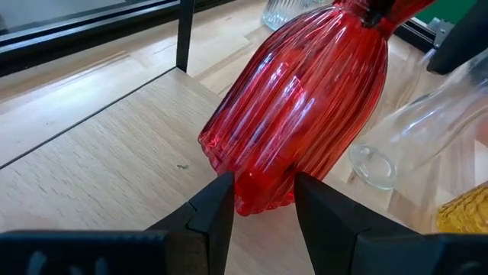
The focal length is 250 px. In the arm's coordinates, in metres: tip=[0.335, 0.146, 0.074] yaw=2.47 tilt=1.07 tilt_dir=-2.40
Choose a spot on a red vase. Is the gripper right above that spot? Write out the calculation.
Red vase: pixel (290, 117)
Going straight down, the gripper lands at: (268, 182)
Offset right in the picture ≈ -0.001 m
Offset up in the picture ≈ 0.012 m
Picture right, in the arm's axes = (cos(yaw), sin(yaw)) = (cos(2.47), sin(2.47)) = (-0.783, 0.622)
Picture up, in the arm's axes = (-sin(yaw), cos(yaw)) = (-0.622, -0.783)
Move = offset right × picture right + offset up × picture up = -0.001 × (-0.783, 0.622) + 0.012 × (-0.622, -0.783) = (-0.007, -0.010) m
Goal = tip + move = (0.335, 0.146) + (-0.007, -0.010) = (0.328, 0.136) m
Distance to move = √((-0.007)² + (-0.010)²) = 0.012 m
Lined up (within 0.02 m)? 0.012 < 0.02, so yes
